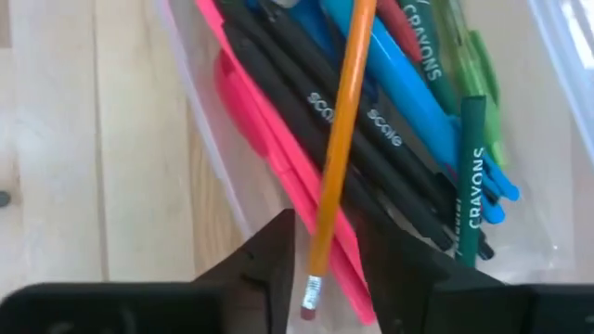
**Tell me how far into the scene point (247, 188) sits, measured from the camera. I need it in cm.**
Around 14.3 cm.

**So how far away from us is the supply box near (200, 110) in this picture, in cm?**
Roughly 14.5 cm from the viewpoint.

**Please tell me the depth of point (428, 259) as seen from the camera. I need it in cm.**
Close to 6.9 cm.

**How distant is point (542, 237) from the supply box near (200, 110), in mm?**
Around 168 mm.

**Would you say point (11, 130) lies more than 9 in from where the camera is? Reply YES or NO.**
NO

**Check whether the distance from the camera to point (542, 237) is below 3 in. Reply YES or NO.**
NO

